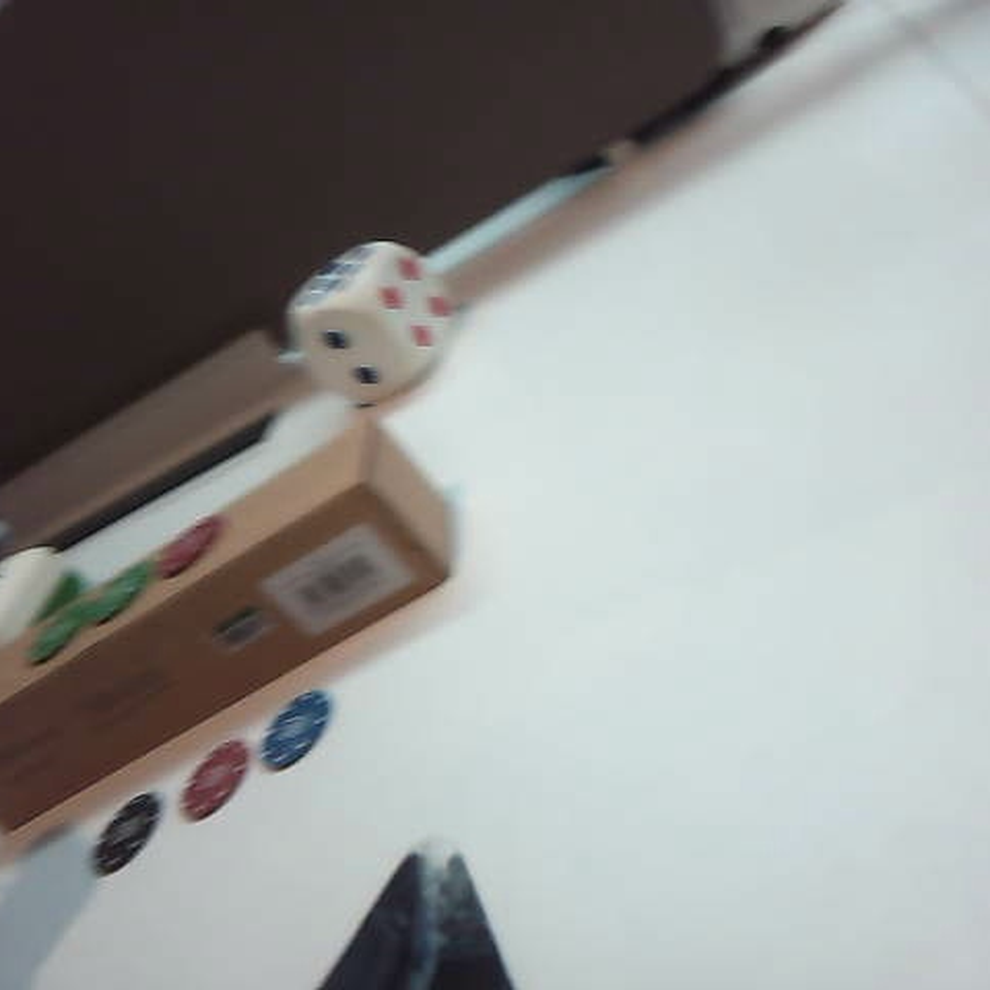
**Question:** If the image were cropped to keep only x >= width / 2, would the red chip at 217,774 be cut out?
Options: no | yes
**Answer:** yes

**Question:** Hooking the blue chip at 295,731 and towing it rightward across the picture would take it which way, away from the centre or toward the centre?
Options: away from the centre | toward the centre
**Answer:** toward the centre

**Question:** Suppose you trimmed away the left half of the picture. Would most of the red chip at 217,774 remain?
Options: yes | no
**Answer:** no

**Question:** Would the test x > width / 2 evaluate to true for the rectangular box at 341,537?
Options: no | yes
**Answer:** no

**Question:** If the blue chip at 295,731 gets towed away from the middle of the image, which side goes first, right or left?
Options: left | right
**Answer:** left

